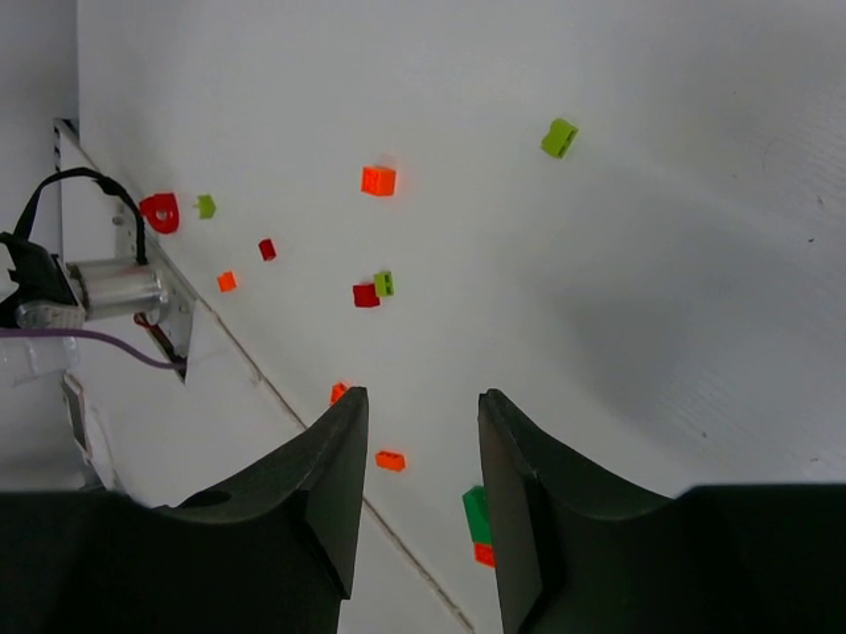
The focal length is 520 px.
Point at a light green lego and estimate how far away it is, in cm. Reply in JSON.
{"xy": [557, 141], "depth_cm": 24.9}
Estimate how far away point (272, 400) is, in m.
0.482
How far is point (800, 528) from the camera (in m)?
0.033
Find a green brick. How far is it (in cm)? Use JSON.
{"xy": [473, 498], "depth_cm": 32.9}
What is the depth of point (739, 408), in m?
0.224
